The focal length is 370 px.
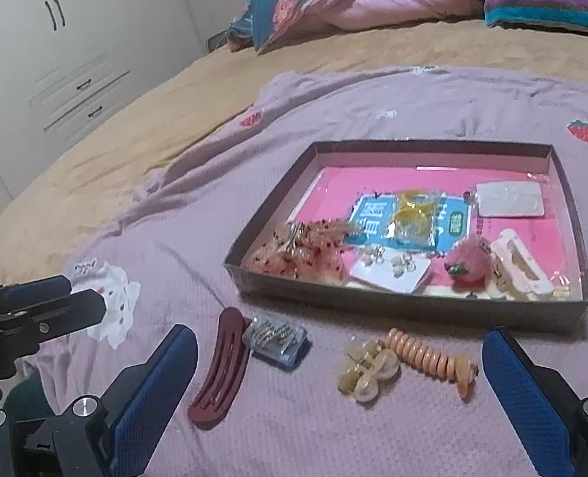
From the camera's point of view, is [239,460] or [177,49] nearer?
[239,460]

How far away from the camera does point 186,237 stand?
0.445 metres

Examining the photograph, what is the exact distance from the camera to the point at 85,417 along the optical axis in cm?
6.9

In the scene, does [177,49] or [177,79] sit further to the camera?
[177,49]

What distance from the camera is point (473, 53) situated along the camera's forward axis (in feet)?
2.408

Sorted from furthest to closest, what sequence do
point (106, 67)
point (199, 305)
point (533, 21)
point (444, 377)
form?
point (106, 67), point (533, 21), point (199, 305), point (444, 377)

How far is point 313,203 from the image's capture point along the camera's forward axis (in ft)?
1.395

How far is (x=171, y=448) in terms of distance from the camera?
24.3 centimetres

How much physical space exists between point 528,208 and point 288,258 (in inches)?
9.51

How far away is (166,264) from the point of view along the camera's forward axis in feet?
1.347

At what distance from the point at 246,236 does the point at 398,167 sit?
208 mm

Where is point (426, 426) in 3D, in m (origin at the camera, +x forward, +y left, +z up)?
(0.206, -0.083, -0.125)

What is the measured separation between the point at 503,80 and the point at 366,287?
0.526 metres

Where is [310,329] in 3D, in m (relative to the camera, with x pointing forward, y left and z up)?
(0.297, -0.013, -0.076)

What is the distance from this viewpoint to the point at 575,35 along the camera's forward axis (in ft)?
2.459

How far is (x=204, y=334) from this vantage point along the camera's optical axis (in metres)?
0.326

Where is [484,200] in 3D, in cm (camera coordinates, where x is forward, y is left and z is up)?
(32.7, -18.9, 3.8)

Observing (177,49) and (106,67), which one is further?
(177,49)

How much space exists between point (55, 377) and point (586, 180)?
0.643m

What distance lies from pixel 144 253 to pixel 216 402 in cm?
25.2

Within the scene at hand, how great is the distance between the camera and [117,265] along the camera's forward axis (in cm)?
45.4

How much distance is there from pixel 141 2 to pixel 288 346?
281.9cm

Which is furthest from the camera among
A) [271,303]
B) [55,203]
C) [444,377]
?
[55,203]
